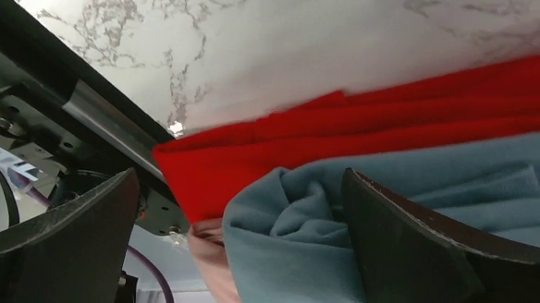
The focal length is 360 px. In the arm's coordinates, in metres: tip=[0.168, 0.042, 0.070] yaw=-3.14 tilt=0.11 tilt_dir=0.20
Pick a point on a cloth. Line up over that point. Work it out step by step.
Cloth: pixel (290, 253)
Spot straight below the gripper: (250, 76)
Gap right in the image ≈ 0.023 m
Gap up in the image ≈ -0.008 m
Image right, in the arm's axes = (cos(yaw), sin(yaw)) = (cos(-3.14), sin(-3.14)) = (-1.000, -0.002)
Image up, in the arm's axes = (-sin(yaw), cos(yaw)) = (0.002, -1.000)
Move = gap right · image right + gap up · image up = 0.023 · (-1.000, -0.002) + (-0.008) · (0.002, -1.000) = (-0.023, 0.008) m
Goal = tip + move = (0.168, 0.042) + (-0.023, 0.008) = (0.145, 0.050) m
Distance to move = √((-0.023)² + 0.008²) = 0.024 m
Already lined up (within 0.02 m)? 0.024 ≥ 0.02, so no
